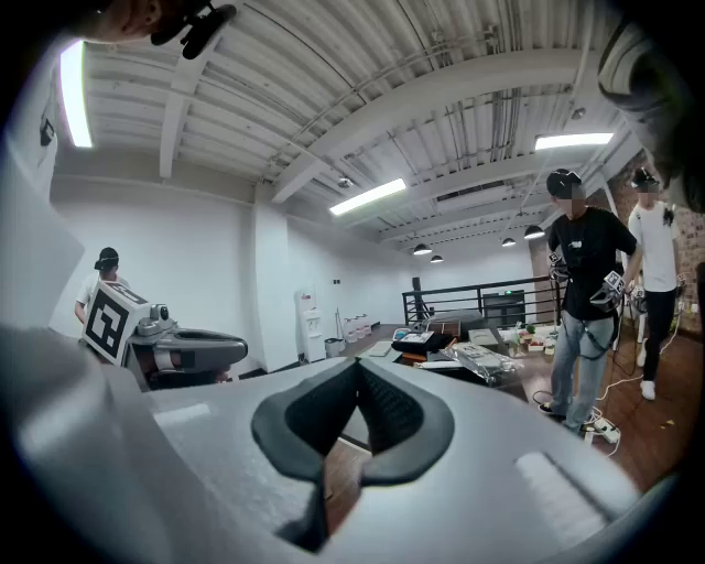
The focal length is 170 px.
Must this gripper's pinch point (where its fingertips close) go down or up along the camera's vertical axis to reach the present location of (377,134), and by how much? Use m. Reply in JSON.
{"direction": "up", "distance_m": 1.490}

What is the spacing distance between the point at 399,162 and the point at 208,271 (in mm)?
3143

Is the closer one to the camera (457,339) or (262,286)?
(457,339)

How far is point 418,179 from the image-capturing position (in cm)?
265.4

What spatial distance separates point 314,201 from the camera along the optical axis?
3.086 meters

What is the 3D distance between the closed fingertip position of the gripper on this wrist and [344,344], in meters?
3.231

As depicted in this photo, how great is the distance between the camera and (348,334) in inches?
134.79

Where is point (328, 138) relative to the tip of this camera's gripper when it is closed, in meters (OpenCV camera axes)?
(-0.292, -1.617, 1.432)

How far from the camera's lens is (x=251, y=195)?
7.199 ft

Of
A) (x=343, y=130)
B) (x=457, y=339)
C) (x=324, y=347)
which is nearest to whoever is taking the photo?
(x=457, y=339)

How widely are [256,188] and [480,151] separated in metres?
3.555

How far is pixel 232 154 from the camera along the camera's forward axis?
1.586 meters

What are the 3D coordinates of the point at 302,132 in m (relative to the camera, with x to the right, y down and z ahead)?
(-0.611, -1.666, 1.510)

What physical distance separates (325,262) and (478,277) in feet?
16.321

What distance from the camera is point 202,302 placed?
5.421 ft

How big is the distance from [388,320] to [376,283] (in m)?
1.248

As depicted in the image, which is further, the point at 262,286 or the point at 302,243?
the point at 302,243

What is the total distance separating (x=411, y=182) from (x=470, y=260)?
12.653 feet

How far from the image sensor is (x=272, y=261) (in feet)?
7.536

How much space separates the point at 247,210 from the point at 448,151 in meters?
3.199

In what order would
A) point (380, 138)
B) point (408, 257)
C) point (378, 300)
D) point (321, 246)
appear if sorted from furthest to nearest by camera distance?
1. point (408, 257)
2. point (378, 300)
3. point (321, 246)
4. point (380, 138)

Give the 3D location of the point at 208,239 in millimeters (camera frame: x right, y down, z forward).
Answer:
(-1964, -501, 1771)

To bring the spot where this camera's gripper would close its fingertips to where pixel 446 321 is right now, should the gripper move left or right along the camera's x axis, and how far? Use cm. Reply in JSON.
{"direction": "right", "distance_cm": 58.2}

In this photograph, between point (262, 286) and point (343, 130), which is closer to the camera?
point (343, 130)

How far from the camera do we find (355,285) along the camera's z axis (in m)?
4.009

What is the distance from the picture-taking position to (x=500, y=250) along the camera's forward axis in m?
4.456

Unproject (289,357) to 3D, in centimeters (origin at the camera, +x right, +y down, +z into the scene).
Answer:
(-101.8, 123.9, 230.7)
